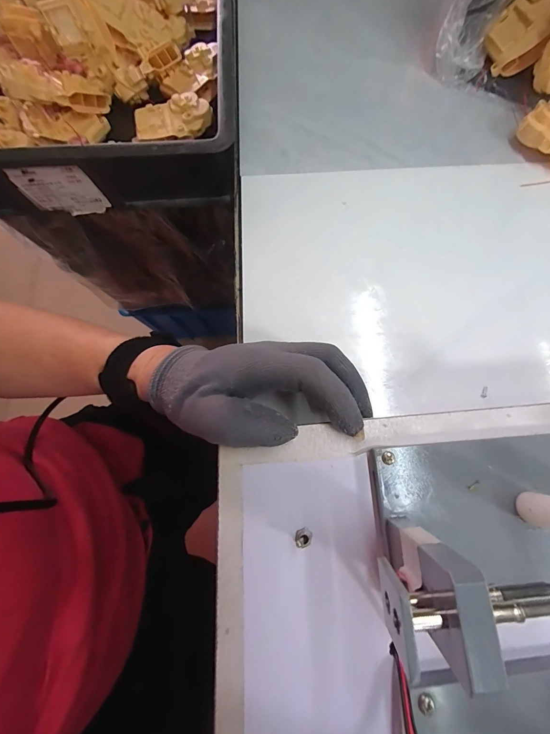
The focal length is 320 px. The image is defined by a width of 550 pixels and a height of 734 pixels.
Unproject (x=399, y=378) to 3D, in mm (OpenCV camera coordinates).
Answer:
(107, 9, 253)

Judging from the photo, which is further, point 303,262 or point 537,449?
point 303,262

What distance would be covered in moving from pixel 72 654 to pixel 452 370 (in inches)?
13.71

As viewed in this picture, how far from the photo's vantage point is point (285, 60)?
343 millimetres

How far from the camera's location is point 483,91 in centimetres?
31.2

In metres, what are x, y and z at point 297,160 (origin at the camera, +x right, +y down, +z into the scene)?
(0.028, -0.219, 0.313)

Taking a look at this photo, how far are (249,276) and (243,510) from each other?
0.638 ft

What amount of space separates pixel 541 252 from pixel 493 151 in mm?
132

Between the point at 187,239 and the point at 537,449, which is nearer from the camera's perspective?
the point at 537,449

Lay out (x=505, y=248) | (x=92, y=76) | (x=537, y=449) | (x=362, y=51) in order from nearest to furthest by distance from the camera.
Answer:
(x=537, y=449), (x=505, y=248), (x=362, y=51), (x=92, y=76)

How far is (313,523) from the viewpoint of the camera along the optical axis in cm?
17.2

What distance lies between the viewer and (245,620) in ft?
0.546

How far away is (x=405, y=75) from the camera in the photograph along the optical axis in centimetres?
33.3

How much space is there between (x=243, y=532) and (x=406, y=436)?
0.333 ft

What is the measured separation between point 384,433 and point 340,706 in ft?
0.395

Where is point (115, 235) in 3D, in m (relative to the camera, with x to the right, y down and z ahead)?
(-0.229, -0.199, 0.487)

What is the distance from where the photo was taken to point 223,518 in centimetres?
17.8

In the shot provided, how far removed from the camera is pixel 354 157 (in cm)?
30.7

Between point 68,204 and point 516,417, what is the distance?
49.0cm

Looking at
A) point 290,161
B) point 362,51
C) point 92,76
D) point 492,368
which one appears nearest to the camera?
point 492,368

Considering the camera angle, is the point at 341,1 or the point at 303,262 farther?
the point at 341,1

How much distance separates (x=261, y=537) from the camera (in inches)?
6.82

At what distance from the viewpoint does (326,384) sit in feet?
0.563
